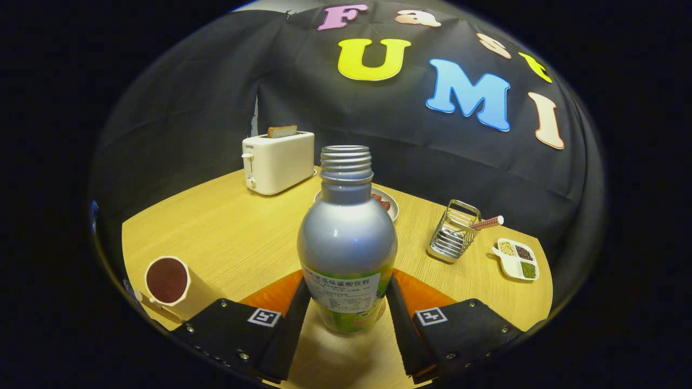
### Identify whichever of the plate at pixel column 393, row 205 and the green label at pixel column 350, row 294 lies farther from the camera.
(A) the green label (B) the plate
(B)

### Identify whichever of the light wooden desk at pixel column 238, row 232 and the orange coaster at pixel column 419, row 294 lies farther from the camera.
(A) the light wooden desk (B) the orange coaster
(A)

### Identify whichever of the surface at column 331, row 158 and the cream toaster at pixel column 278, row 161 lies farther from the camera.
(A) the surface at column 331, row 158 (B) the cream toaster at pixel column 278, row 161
(B)

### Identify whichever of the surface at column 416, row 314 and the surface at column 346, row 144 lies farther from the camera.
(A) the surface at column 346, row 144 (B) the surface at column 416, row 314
(A)

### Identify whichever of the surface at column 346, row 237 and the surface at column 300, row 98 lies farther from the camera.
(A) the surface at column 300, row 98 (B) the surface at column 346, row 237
(A)

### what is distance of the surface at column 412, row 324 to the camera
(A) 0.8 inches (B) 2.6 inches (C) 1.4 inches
(B)

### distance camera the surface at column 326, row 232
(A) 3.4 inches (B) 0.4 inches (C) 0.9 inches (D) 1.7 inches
(A)

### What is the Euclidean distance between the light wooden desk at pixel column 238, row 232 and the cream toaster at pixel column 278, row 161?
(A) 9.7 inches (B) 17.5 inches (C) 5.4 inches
(A)

